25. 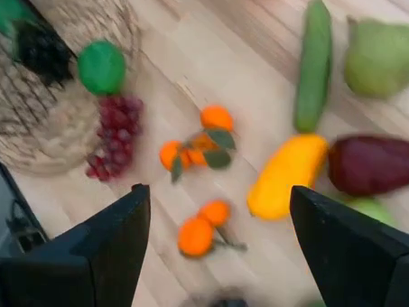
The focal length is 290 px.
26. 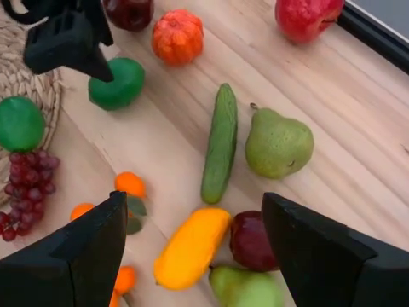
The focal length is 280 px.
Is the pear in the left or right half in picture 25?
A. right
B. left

A

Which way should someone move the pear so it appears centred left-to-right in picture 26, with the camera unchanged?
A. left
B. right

A

